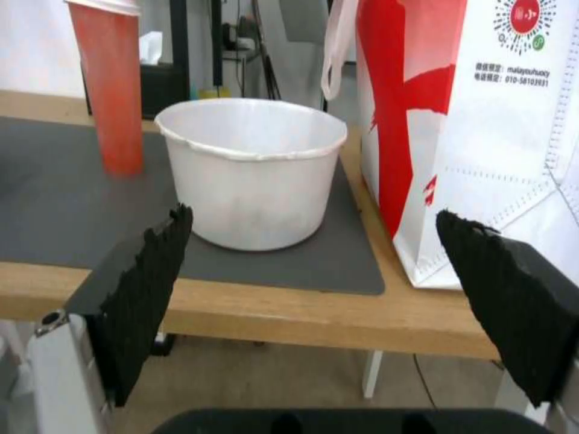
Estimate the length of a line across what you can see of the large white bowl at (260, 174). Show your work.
Physical span ≈ 16.9 cm
Edge pixels: (172, 169), (331, 179)
Span in the image = sqrt((331 - 172)^2 + (179 - 169)^2) = 159 px
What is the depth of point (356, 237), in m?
0.368
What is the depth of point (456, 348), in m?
0.258
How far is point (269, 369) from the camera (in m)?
1.226
